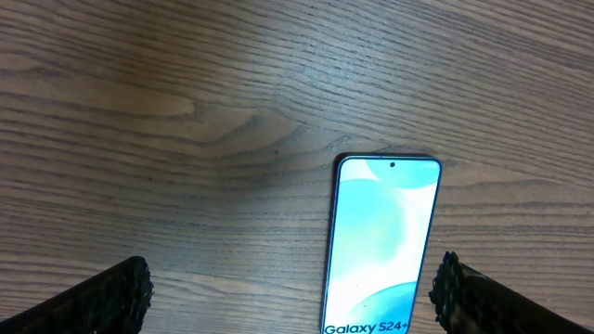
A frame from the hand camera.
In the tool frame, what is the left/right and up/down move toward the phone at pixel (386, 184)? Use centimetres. Right: 6.1 cm, down: 2.9 cm.
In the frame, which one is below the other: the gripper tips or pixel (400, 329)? Pixel (400, 329).
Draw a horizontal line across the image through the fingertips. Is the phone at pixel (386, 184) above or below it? Above.
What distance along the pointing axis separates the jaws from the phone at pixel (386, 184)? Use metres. 0.110 m.
